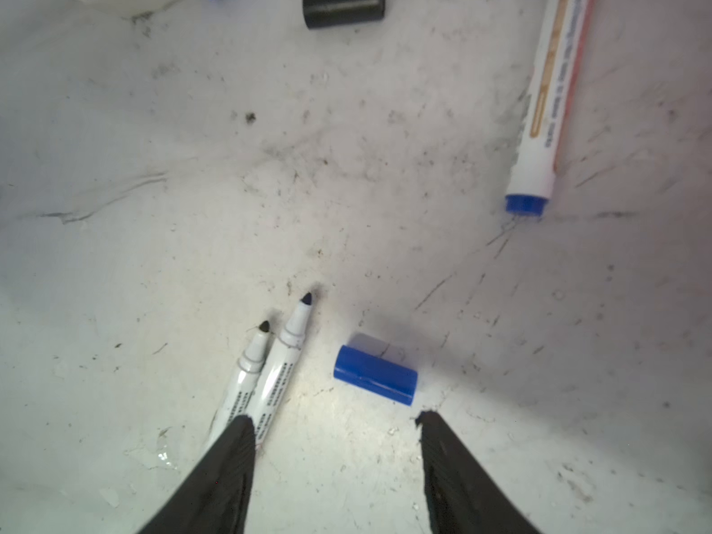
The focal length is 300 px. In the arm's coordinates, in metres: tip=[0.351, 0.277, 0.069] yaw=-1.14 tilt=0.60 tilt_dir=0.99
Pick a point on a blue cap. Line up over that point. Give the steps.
Blue cap: pixel (375, 368)
Spot straight below the gripper: (357, 387)
Offset right in the image ≈ 0.007 m
Offset up in the image ≈ 0.007 m
Image right, in the arm's axes = (cos(yaw), sin(yaw)) = (cos(-1.14), sin(-1.14)) = (0.418, -0.909)
Image up, in the arm's axes = (-sin(yaw), cos(yaw)) = (0.909, 0.418)
Move = offset right * image right + offset up * image up = 0.007 * (0.418, -0.909) + 0.007 * (0.909, 0.418) = (0.009, -0.003) m
Goal = tip + move = (0.351, 0.277) + (0.009, -0.003) = (0.360, 0.274) m
Length of the move = sqrt(0.009^2 + (-0.003)^2) = 0.009 m
Lined up before moving (within 0.02 m)? 0.009 < 0.02, so yes
